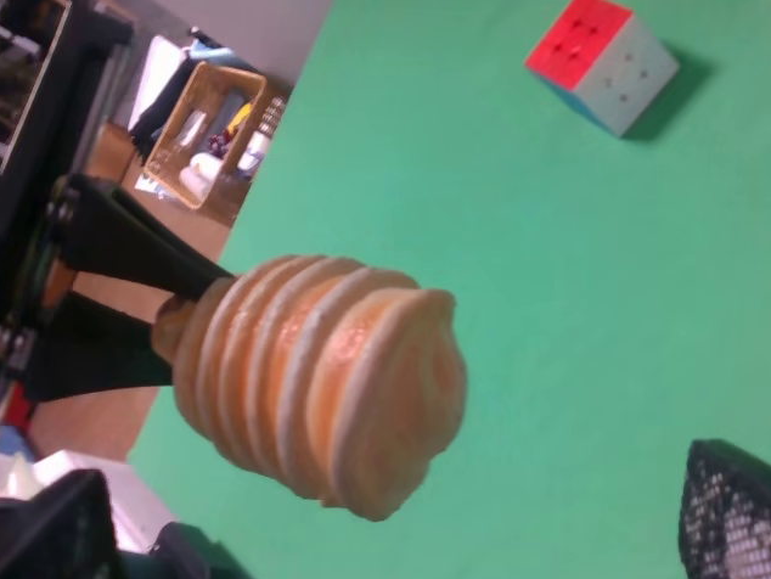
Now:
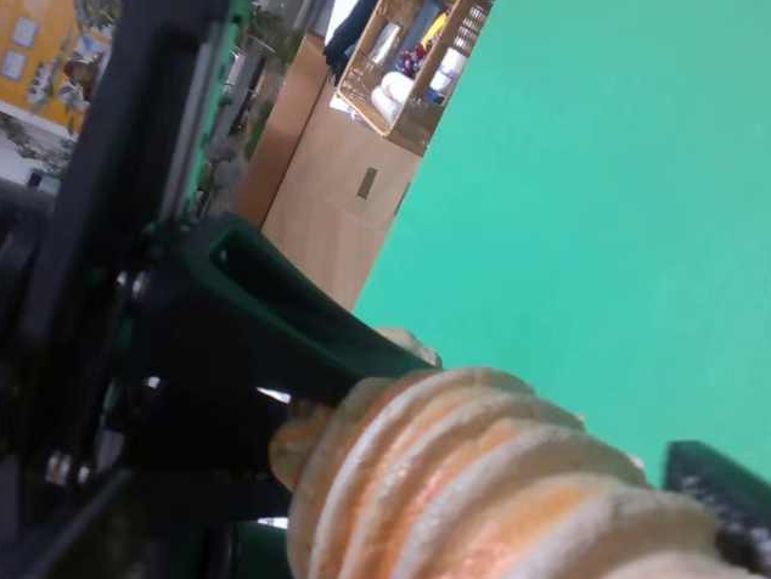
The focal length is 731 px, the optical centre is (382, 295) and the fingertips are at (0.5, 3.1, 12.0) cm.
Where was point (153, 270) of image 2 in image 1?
[73, 198]
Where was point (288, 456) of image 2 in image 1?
[167, 335]
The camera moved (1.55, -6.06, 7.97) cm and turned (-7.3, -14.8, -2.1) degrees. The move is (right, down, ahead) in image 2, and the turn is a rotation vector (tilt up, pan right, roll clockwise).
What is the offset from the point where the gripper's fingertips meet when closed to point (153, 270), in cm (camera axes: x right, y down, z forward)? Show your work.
Match in image 1: (73, 198)
Lens distortion: small
With the camera's turn undone = (73, 198) rotated by (7.3, 14.8, 2.1) degrees = (278, 103)
Parallax in y = 103 - 270 = -167 px
Pixels from centre = 103 - 295 = -192 px
Depth = (focal length * move down - pixels from centre * move ahead) / parallax = (731 * (-6.06) - (-192) * 7.97) / (-167) = (-4429.86 - (-1530.24)) / (-167) = -2899.62 / (-167) = 17.4 cm
Right of the camera = (x - centre x) * depth / focal length = (153 - 382) * 17.4 / 731 = -5.5 cm
Down from the camera = (y - centre y) * depth / focal length = (270 - 295) * 17.4 / 731 = -0.6 cm
Offset = (right, down, depth) - fingertips = (-5.5, -0.6, 17.4) - (0.5, 3.1, 12.0) = (-6.0, -3.7, 5.4) cm
Between the fingers? no
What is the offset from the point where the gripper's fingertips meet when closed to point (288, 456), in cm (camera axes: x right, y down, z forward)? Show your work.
Match in image 1: (167, 335)
Lens distortion: small
With the camera's turn undone = (167, 335) rotated by (7.3, 14.8, 2.1) degrees = (362, 237)
Parallax in y = 237 - 456 = -219 px
Pixels from centre = 237 - 295 = -58 px
Depth = (focal length * move down - pixels from centre * move ahead) / parallax = (731 * (-6.06) - (-58) * 7.97) / (-219) = (-4429.86 - (-462.26)) / (-219) = -3967.6 / (-219) = 18.1 cm
Right of the camera = (x - centre x) * depth / focal length = (288 - 382) * 18.1 / 731 = -2.3 cm
Down from the camera = (y - centre y) * depth / focal length = (456 - 295) * 18.1 / 731 = 4.0 cm
Offset = (right, down, depth) - fingertips = (-2.3, 4.0, 18.1) - (0.5, 3.1, 12.0) = (-2.8, 0.9, 6.1) cm
Between the fingers? no
